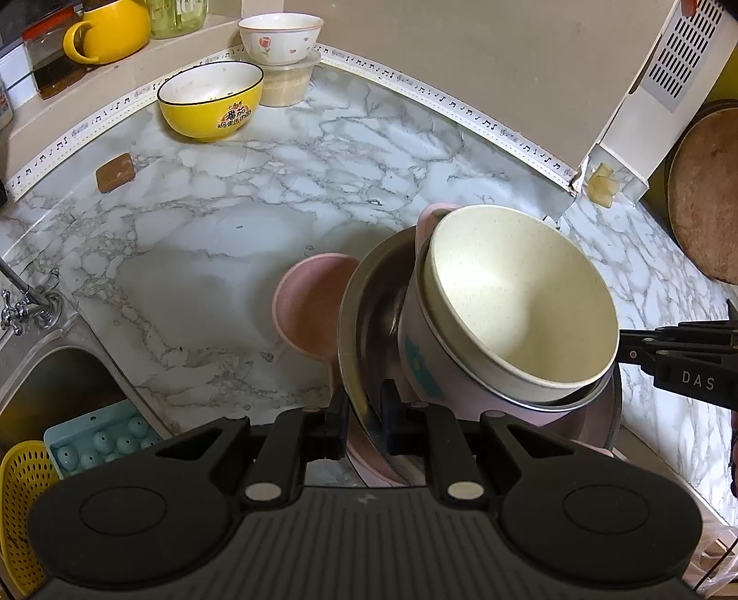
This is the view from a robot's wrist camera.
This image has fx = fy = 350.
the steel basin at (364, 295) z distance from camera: 16.4 centimeters
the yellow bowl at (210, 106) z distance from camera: 29.6 centimeters
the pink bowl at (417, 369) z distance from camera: 14.7 centimeters
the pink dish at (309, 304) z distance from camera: 22.4 centimeters
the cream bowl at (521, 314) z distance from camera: 18.4 centimeters
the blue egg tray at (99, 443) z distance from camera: 27.2 centimeters
